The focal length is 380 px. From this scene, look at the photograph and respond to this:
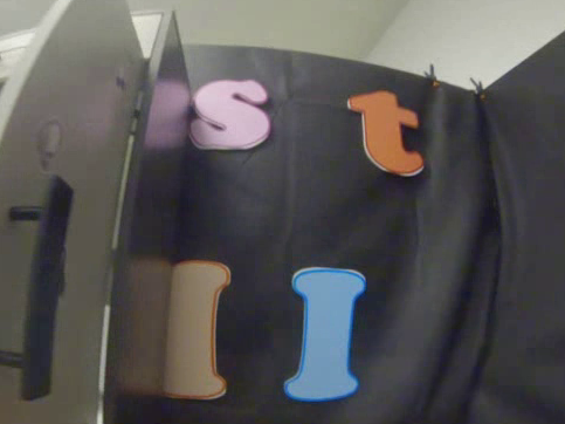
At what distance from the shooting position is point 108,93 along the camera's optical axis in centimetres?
34.9

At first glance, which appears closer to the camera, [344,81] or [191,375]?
[191,375]

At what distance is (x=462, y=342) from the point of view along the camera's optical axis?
743mm

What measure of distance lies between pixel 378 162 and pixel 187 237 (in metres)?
0.476

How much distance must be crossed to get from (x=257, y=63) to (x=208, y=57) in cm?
12.8

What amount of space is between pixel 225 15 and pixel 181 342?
1939 mm

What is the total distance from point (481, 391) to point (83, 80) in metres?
0.956

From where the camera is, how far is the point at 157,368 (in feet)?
1.873

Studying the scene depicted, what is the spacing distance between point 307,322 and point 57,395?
558 mm

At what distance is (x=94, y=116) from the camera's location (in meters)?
0.317

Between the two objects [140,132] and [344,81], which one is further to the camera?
[344,81]

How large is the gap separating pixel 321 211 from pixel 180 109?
0.374m

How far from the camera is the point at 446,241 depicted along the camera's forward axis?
0.810 metres

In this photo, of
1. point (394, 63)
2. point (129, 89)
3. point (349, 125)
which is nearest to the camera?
point (129, 89)

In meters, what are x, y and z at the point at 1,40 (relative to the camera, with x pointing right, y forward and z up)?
(-0.509, 0.520, 0.444)

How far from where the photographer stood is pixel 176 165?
0.702 m

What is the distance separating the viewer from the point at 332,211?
2.641 ft

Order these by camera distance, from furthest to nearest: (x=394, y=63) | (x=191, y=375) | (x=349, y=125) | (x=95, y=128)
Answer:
(x=394, y=63)
(x=349, y=125)
(x=191, y=375)
(x=95, y=128)

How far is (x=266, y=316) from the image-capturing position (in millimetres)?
717

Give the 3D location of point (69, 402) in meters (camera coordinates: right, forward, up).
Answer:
(-0.182, 0.245, -0.183)

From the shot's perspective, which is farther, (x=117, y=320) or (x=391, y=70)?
(x=391, y=70)

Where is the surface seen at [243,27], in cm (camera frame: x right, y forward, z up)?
(-14.7, 193.9, 124.0)

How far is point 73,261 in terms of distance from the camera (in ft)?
0.922
